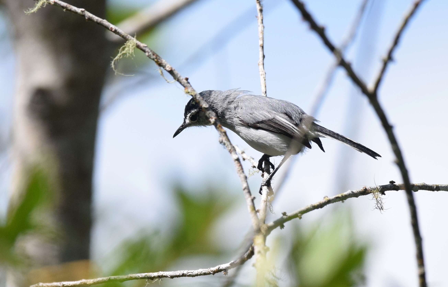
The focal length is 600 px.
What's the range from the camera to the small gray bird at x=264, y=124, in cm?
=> 30 cm
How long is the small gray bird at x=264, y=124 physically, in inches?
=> 4 in
